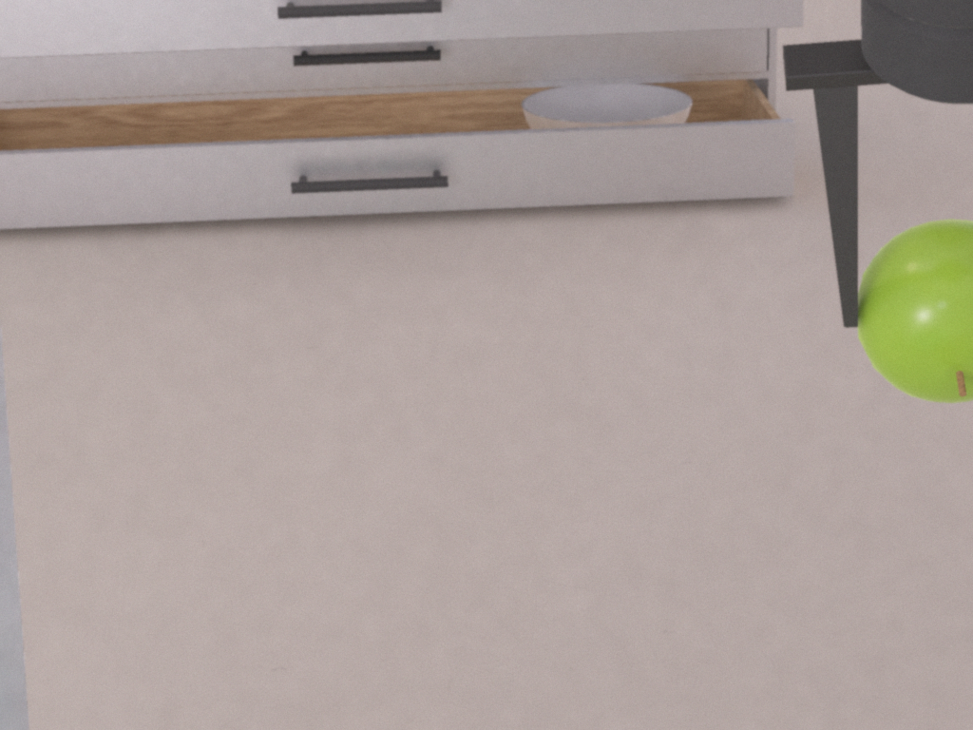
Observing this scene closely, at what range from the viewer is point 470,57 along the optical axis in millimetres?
2150

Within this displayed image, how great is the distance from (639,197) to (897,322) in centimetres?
131.2

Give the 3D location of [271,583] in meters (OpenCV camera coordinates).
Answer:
(-0.134, 0.136, 1.307)

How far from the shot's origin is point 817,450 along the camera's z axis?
4.848ft

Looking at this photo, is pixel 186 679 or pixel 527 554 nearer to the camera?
pixel 186 679

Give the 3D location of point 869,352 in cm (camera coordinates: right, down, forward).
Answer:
(13.7, -0.5, 75.2)

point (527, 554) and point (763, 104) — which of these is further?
point (763, 104)

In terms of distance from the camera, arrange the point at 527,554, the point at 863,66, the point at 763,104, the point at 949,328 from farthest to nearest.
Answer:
the point at 763,104 → the point at 527,554 → the point at 949,328 → the point at 863,66

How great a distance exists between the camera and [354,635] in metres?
1.239

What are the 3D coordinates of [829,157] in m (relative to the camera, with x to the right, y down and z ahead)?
(0.113, -0.068, 0.692)

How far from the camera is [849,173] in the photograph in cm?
69.7

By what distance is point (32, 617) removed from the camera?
1274mm

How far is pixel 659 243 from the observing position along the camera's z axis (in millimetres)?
1944

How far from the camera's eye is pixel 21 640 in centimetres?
57.4

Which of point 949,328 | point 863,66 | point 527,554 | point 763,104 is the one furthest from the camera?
point 763,104

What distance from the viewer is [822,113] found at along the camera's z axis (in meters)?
0.678

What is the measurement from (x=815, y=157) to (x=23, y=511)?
3.538 ft

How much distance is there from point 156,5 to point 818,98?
4.388 ft

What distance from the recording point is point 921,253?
0.734 meters

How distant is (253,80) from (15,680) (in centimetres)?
162.7

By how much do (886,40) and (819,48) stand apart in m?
0.035

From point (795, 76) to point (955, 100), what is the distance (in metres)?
0.053

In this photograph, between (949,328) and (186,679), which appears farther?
(186,679)
